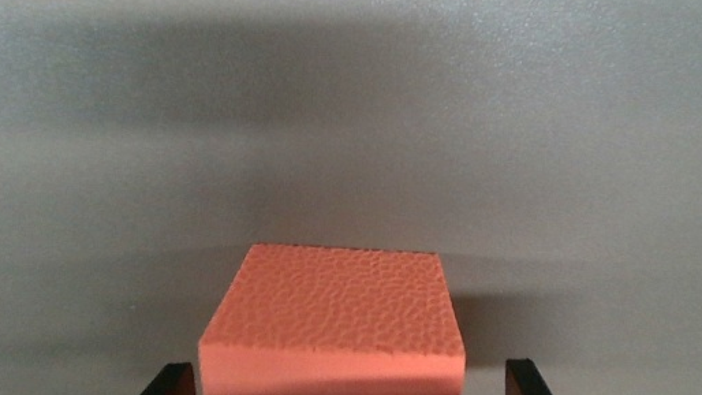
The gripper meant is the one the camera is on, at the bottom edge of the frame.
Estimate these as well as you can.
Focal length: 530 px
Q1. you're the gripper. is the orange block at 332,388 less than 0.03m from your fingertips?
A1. no

